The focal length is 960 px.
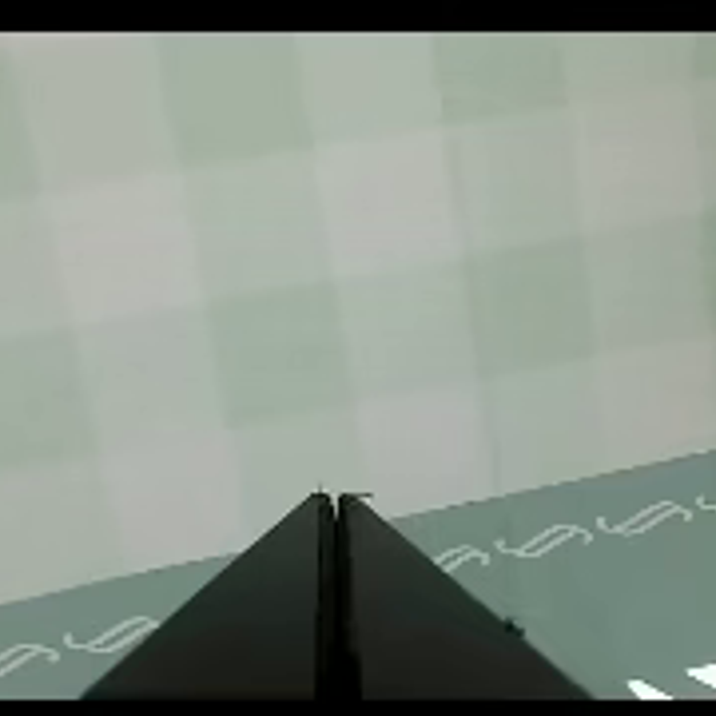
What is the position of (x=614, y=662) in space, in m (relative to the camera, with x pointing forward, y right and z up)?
(0.320, 0.086, -0.103)

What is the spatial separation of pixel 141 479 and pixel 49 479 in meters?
0.03

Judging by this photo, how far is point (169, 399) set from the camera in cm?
28.3

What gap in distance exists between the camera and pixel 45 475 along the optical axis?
28.1cm

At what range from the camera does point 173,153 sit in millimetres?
271

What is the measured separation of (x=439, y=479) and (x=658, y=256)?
9.8 cm

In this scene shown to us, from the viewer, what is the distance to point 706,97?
29.4 cm

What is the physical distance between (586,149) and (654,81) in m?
0.03

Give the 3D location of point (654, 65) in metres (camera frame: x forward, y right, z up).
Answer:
(0.290, 0.089, 0.088)

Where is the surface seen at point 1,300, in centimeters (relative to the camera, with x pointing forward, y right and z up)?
(27.0, -10.1, 1.6)

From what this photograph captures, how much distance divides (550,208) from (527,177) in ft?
0.04

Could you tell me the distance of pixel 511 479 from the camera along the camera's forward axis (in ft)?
1.00

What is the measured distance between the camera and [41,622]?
0.29 metres

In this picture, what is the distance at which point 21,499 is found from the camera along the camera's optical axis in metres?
0.28

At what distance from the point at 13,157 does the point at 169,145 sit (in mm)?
42

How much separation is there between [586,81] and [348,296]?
0.10 metres

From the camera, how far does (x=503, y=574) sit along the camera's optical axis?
0.31 metres

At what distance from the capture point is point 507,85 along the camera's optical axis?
28.3 centimetres
